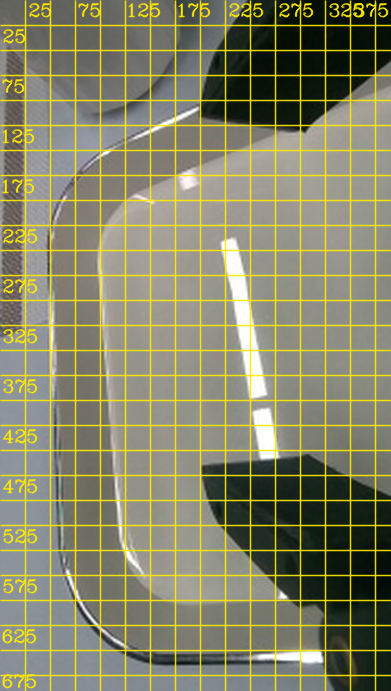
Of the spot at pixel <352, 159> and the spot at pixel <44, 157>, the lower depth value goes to the spot at pixel <352, 159>.
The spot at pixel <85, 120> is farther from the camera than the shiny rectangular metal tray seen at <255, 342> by 0.060m.
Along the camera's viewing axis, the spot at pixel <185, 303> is 0.156m out.
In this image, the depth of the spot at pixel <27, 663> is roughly 0.152m.
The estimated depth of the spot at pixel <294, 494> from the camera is 0.079m.
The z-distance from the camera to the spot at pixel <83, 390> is 0.150m.
